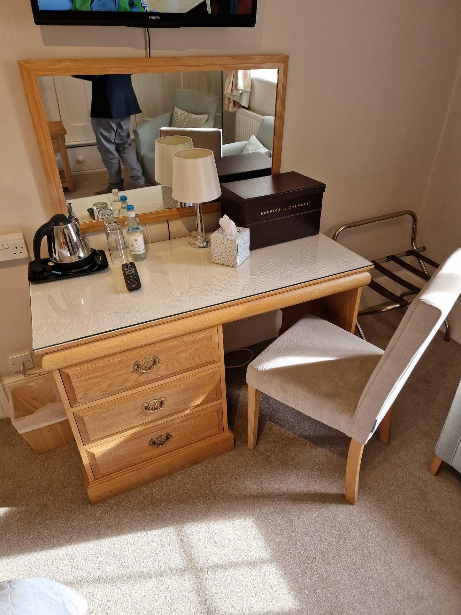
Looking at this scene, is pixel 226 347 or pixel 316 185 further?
pixel 226 347

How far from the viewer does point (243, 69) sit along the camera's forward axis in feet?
4.87

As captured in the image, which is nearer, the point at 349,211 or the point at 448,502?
the point at 448,502

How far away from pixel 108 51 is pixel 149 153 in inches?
12.6

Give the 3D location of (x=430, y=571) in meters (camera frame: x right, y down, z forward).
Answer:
(0.63, 0.84, 1.33)

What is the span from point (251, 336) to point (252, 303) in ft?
2.84

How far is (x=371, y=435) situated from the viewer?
4.94ft

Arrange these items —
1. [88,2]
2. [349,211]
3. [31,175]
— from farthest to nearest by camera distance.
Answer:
[349,211] > [31,175] > [88,2]

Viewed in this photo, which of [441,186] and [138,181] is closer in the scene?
[138,181]

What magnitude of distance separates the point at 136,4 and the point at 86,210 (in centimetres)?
65

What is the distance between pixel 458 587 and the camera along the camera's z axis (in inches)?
50.8

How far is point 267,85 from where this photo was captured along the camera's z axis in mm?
1554

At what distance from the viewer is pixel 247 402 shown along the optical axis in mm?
1923

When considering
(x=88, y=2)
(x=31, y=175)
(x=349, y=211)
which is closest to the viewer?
(x=88, y=2)

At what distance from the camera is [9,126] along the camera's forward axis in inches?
50.8

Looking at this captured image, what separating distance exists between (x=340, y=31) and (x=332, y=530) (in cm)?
182

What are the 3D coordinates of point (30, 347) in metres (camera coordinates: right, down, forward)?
(-0.83, 0.17, 1.75)

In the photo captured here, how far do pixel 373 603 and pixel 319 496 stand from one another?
0.36 m

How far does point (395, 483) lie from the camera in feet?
5.20

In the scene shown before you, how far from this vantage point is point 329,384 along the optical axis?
4.62ft

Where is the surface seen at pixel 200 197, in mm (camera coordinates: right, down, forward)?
(-103, -370, 1418)

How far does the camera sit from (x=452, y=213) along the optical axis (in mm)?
2171

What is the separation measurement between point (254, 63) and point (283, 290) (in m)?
0.81
